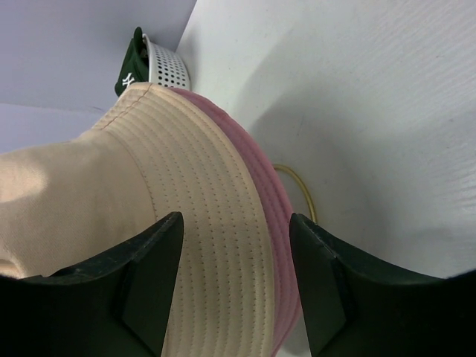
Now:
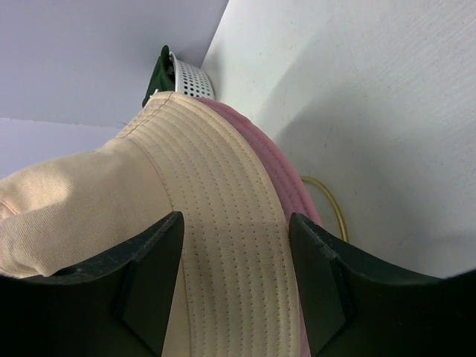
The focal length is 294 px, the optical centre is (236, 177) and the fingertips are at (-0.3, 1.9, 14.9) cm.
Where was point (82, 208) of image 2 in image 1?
[58, 200]
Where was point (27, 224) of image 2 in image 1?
[0, 217]
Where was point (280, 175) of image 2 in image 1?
[257, 168]
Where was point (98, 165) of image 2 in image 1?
[75, 156]
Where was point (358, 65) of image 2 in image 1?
[330, 56]
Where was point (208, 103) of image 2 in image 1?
[187, 96]
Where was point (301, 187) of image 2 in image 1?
[276, 179]
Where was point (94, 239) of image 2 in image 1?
[71, 231]
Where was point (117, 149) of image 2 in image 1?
[94, 141]
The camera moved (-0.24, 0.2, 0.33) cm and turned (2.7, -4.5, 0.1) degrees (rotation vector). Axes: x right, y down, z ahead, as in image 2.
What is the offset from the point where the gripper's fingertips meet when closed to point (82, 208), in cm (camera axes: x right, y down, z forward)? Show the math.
Same point in image 1: (58, 200)
Lens distortion: small
Without the rotation = (58, 200) rotated by (-2.7, 4.5, -0.1) degrees = (87, 213)
Parallax in x = 87 - 82 = 5 px, too small to triangulate
Estimated depth: about 14.9 cm
Right of the camera = (x - centre x) * depth / focal length = (82 - 236) * 14.9 / 294 = -7.8 cm
Down from the camera = (y - centre y) * depth / focal length = (208 - 177) * 14.9 / 294 = 1.6 cm
From the fingertips = (right, down, depth) - fingertips = (-7.8, 1.6, 14.9) - (-0.3, 1.9, 14.9) = (-7.5, -0.3, 0.0) cm
If I closed now, would that point be between the fingertips? no
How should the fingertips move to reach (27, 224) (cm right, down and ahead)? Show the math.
Same point in image 1: (0, 217)
Lens distortion: small
Without the rotation = (0, 217) rotated by (-2.7, 4.5, -0.1) degrees = (34, 229)
Parallax in x = 34 - 27 = 7 px, too small to triangulate
Estimated depth: about 13.7 cm
Right of the camera: about -9.9 cm
Down from the camera: about 2.2 cm
From the fingertips = (right, down, depth) - fingertips = (-9.9, 2.2, 13.7) - (-0.3, 1.9, 14.9) = (-9.6, 0.3, -1.2) cm
If I closed now, would that point be between the fingertips? no
